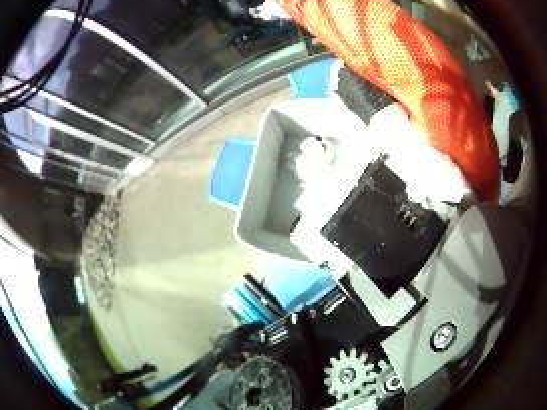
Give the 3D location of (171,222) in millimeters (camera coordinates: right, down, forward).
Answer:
(-1305, 246, 1729)

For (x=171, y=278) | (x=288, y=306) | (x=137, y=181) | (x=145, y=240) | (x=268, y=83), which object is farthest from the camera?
(x=137, y=181)

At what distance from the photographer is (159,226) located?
1829 mm

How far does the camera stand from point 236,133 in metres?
1.50

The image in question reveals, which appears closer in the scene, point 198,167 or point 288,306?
point 288,306

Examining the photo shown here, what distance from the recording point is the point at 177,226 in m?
1.68

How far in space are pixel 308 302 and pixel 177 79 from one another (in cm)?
184.1

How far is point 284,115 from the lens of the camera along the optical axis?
0.37m

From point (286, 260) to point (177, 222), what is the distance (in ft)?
6.07

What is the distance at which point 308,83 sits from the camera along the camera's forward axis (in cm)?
76.4

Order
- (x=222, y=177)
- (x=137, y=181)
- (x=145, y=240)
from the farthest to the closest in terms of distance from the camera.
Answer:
(x=137, y=181), (x=145, y=240), (x=222, y=177)

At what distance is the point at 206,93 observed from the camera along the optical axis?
137.7cm

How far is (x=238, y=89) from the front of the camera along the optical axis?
125.9cm

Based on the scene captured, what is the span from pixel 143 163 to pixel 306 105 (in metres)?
2.95

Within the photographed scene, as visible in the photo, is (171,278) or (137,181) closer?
(171,278)

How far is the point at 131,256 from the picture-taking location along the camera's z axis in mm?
2130

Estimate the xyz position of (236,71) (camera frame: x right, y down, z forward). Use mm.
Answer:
(-364, -1432, 1242)

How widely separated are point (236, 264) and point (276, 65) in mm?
1942

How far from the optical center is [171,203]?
1.77 m

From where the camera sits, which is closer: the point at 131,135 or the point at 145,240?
the point at 131,135

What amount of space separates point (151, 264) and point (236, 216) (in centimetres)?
177.3

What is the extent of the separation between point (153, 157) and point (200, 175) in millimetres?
1250

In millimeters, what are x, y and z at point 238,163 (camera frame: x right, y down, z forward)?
(-220, -260, 927)
